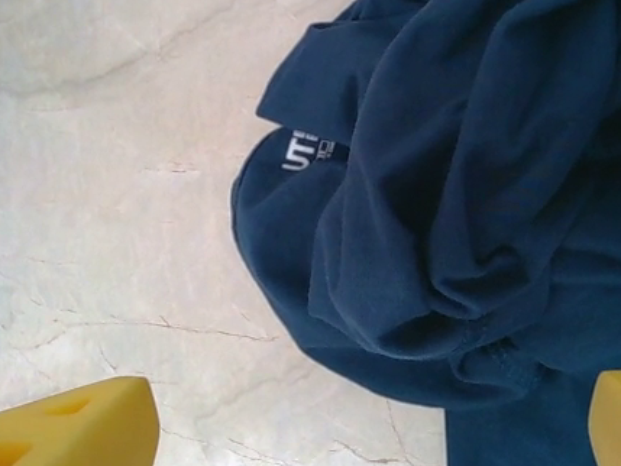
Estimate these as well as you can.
Input: I want the depth gap: how far behind the surface at <553, 99> is the surface at <595, 291>? Answer in a sentence.
Output: Depth-wise, the surface at <595, 291> exceeds the surface at <553, 99> by 0.028 m.
Input: Which is the closer of the two, the neck label at pixel <307, 151> or the surface at <607, 214>? Answer in a sentence.
Output: For the neck label at pixel <307, 151> versus the surface at <607, 214>, closer to the camera is the surface at <607, 214>.
Input: Which is more close to camera, the surface at <395, 235> or the surface at <501, 336>? Answer in a sentence.
Output: Measured from the camera, the closer of the surface at <395, 235> and the surface at <501, 336> is the surface at <395, 235>.
Input: Distance between the neck label at pixel <307, 151> and the surface at <553, 411> please
Answer in a sentence.
Output: The actual distance between the neck label at pixel <307, 151> and the surface at <553, 411> is close to 0.141 m.
Input: Looking at this photo, what's the depth of the surface at <553, 411>? Answer in a sentence.
Output: The distance from the camera to the surface at <553, 411> is 0.206 m.
Input: Distance, the surface at <595, 291> to the surface at <553, 99>? Answer in a sentence.
Output: The 3D distance between the surface at <595, 291> and the surface at <553, 99> comes to 0.065 m.
Input: Could you work out the distance between the surface at <505, 235> and the surface at <607, 214>? Answer in a sentence.
Output: A string stretched from the surface at <505, 235> to the surface at <607, 214> would measure 0.037 m.
Input: What is the distance between the camera and the surface at <505, 235>? Answer in a sentence.
Output: From the viewpoint of this photo, the surface at <505, 235> is 0.152 m away.
